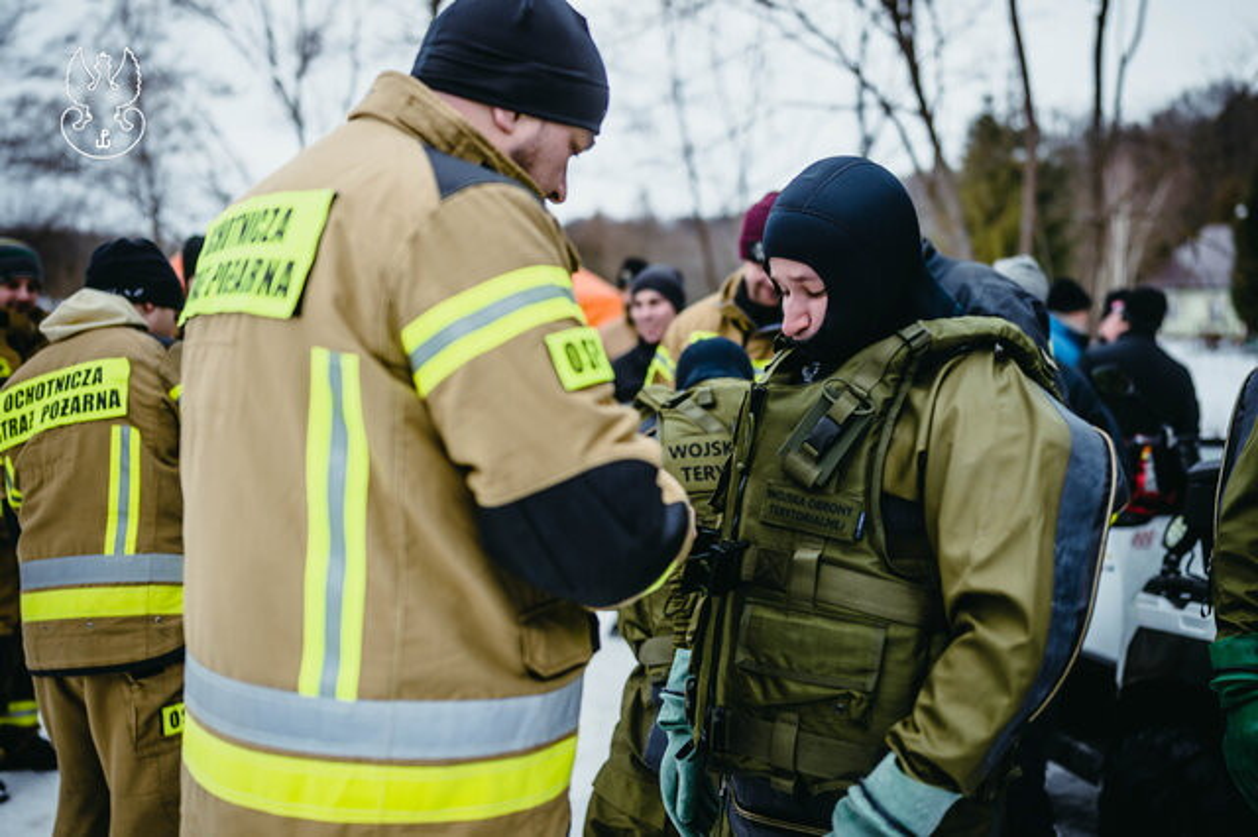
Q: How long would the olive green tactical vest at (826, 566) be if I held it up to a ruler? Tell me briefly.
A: It measures roughly 0.55 metres.
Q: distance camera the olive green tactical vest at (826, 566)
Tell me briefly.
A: The depth is 1.34 metres.
